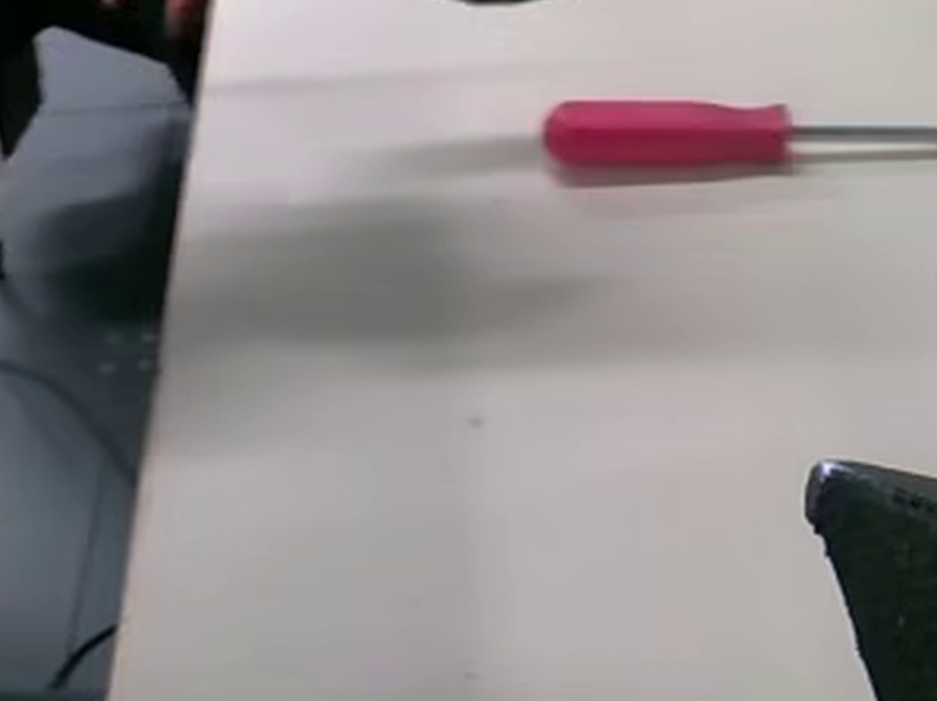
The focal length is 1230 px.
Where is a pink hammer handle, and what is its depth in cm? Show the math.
Location: (592, 136)
Edges: (545, 135), (787, 135)
Span in pixels = 787 - 545 = 242 px
Physical span ≈ 8.5 cm
Depth = focal length × physical span / span in pixels = 1230 × 8.5 / 242 = 43.2 cm
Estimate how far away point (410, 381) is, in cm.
40.0
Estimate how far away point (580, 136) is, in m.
0.442
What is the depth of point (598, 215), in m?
0.440
